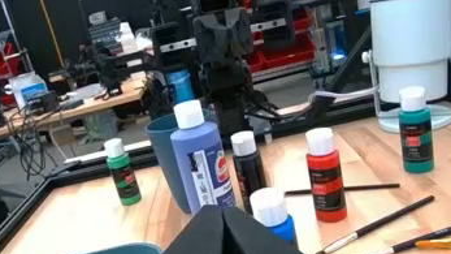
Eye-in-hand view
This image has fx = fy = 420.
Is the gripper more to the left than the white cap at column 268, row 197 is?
yes
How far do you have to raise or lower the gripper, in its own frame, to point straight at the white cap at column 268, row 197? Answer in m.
In the gripper's frame, the vertical correction needed to align with the white cap at column 268, row 197 is 0.088 m down.
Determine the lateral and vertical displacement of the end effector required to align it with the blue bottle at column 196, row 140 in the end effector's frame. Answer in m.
The gripper should go 0.001 m right and 0.072 m down.
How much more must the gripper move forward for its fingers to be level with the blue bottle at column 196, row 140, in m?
That'd be 0.297 m.
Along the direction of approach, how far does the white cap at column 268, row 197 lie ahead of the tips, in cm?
That'd be 20.2 cm.
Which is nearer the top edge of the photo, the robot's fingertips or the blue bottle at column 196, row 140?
The blue bottle at column 196, row 140 is closer to the top edge than the robot's fingertips.
